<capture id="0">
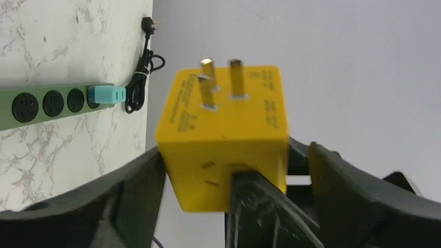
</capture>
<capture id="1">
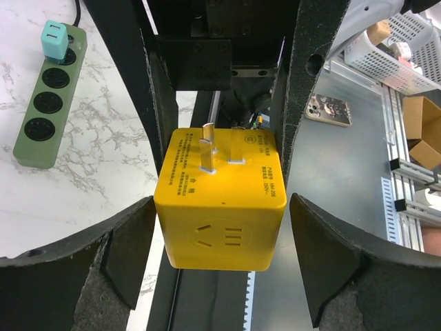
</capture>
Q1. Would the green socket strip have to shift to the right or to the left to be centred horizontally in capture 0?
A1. Right.

